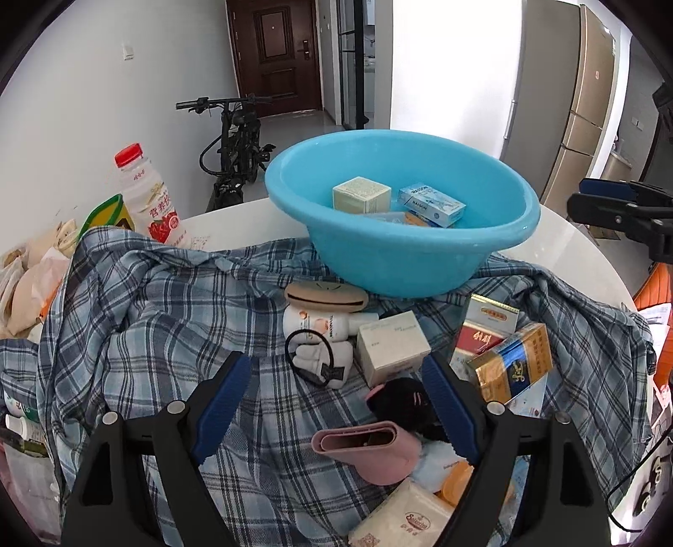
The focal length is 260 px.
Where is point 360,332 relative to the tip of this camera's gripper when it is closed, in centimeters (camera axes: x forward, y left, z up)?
(7.8, -2.0, -0.4)

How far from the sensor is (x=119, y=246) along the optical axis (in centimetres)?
22.8

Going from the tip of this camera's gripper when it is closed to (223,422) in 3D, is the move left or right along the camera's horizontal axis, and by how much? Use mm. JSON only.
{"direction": "left", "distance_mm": 40}

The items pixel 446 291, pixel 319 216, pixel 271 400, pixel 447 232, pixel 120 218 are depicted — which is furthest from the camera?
pixel 120 218

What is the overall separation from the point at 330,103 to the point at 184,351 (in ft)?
11.969

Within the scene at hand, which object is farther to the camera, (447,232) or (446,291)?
(446,291)

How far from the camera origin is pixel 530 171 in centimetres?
126.3

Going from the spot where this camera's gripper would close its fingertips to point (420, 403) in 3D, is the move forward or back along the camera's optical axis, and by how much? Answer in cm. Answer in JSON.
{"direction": "forward", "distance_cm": 3.2}

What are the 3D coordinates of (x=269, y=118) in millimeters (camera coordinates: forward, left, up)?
(3241, 1002, 2512)

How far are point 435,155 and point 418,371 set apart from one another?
313 mm

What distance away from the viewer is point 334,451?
14.2 centimetres

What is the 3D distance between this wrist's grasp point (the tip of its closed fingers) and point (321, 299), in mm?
90

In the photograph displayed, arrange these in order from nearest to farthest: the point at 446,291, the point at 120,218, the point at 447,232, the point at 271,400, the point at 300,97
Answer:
the point at 447,232
the point at 271,400
the point at 446,291
the point at 120,218
the point at 300,97

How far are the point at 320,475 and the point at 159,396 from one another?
0.158 metres

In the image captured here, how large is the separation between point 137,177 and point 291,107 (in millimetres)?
3913

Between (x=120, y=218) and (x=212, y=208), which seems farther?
(x=212, y=208)

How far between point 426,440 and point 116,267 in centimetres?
36.9

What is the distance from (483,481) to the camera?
4.1 cm

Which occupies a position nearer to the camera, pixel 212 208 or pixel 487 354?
pixel 487 354

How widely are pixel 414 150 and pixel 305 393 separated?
0.367m

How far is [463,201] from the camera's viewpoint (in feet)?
1.101

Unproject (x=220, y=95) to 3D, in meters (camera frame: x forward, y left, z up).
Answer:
(1.957, 1.204, 1.976)

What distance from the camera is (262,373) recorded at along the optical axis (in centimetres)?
23.3

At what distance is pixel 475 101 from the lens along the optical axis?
116.0 centimetres

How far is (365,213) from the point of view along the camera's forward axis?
31.4cm

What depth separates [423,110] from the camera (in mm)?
1226

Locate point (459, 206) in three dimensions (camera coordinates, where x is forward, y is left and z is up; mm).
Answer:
(325, -174, 111)
